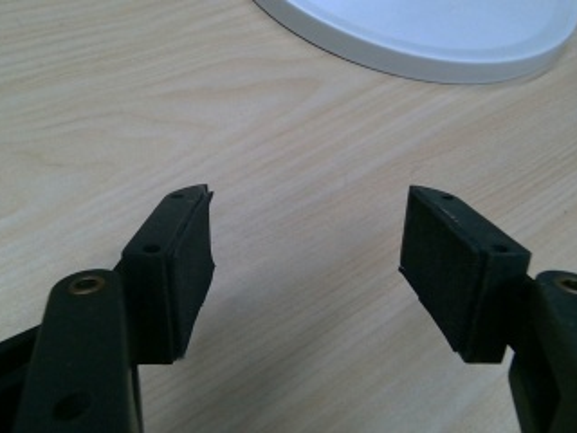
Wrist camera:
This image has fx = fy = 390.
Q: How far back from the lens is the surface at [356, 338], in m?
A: Around 0.12 m.
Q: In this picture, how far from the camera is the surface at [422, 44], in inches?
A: 7 in from the camera.
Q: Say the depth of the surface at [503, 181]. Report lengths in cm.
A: The camera is 16 cm from the surface at [503, 181].
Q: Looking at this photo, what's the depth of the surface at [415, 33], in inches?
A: Its depth is about 7 in.
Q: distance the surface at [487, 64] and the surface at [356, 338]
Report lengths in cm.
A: I'd say 15 cm.
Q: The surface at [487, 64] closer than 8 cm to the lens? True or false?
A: false
